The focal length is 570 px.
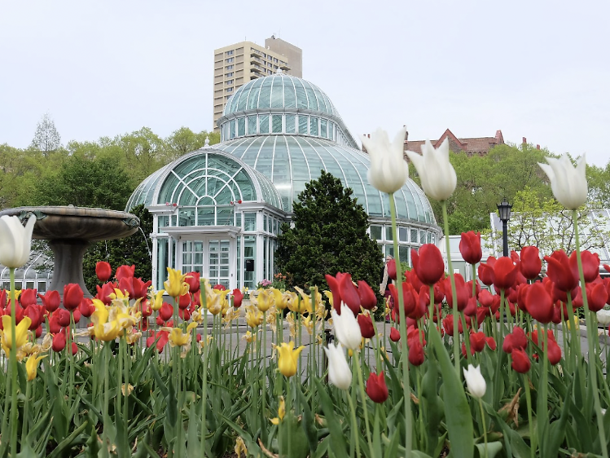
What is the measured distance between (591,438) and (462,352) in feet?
2.77

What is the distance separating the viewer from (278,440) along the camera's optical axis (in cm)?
190

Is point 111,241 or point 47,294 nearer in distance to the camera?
point 47,294

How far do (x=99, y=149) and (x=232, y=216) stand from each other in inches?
913

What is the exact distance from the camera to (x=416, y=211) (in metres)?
26.1

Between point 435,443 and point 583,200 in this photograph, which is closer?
point 583,200

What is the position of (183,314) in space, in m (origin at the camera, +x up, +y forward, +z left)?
(-0.44, 2.97, 0.63)

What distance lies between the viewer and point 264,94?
29.9 meters

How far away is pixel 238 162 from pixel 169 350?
18292 mm

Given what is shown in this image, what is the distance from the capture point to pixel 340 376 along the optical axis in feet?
4.11

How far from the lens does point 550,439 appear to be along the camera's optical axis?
1581 mm

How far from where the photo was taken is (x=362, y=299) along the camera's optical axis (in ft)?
5.81

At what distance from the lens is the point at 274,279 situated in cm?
1938

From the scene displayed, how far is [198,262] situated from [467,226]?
1981 cm

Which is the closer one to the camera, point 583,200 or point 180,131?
point 583,200

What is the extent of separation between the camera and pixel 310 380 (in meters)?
2.79

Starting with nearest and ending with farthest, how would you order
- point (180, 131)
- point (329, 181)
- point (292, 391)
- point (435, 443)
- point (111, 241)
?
point (435, 443) → point (292, 391) → point (329, 181) → point (111, 241) → point (180, 131)

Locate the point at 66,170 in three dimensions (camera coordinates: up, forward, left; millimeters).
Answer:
(2794, 27476, 11443)

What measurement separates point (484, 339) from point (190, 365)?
1.60 meters

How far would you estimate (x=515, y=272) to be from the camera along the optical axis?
81.7 inches

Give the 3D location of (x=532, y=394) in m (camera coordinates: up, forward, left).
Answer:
(-0.64, 2.22, -0.88)

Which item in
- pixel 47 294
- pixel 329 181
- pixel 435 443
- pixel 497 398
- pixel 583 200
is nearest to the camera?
pixel 583 200

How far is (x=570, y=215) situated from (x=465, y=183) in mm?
21085
